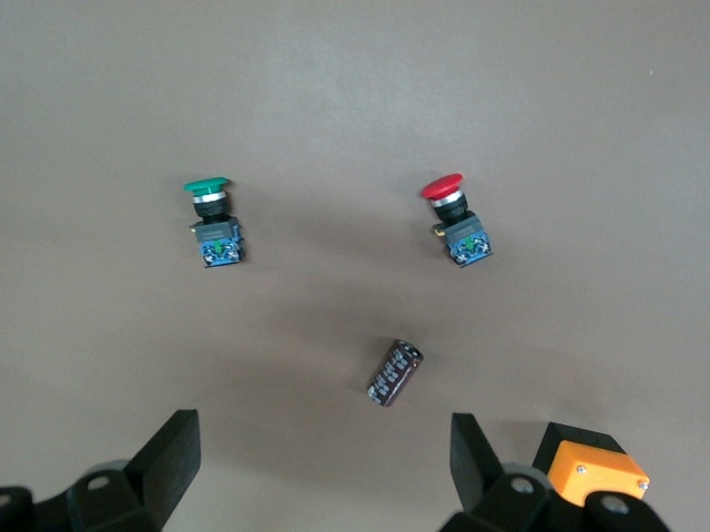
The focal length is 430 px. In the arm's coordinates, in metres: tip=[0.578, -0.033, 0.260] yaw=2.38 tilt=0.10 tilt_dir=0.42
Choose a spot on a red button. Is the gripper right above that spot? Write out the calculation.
Red button: pixel (445, 185)
Where the gripper would land: (354, 272)
Error right in the image ≈ 0.080 m
Error up in the image ≈ 0.083 m
Image right, in the arm's axes = (cos(yaw), sin(yaw)) = (cos(2.38), sin(2.38)) = (-0.724, 0.690)
Image up, in the arm's axes = (-sin(yaw), cos(yaw)) = (-0.690, -0.724)
Move = error right · image right + error up · image up = 0.080 · (-0.724, 0.690) + 0.083 · (-0.690, -0.724) = (-0.115, -0.005) m
New position = tip + move = (0.578, -0.033) + (-0.115, -0.005) = (0.463, -0.038) m
Distance to move = √((-0.115)² + (-0.005)²) = 0.115 m
Lined up (within 0.02 m)? 0.115 ≥ 0.02, so no
